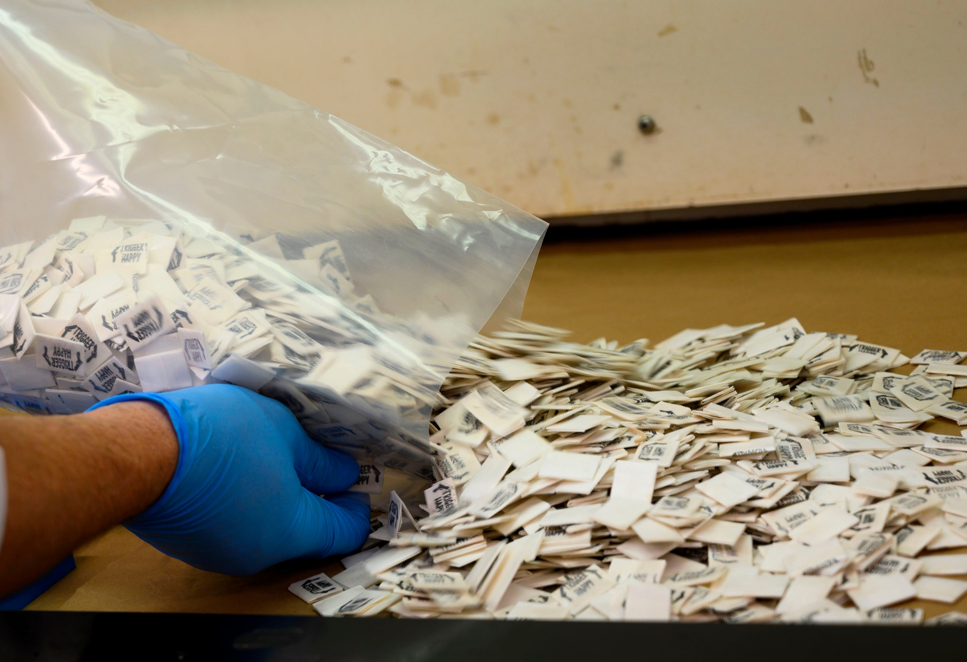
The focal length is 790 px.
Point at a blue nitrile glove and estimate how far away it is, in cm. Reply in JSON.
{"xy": [248, 486], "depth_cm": 43.5}
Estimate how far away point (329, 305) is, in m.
0.489
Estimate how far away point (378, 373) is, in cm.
47.5
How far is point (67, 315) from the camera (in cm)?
46.9
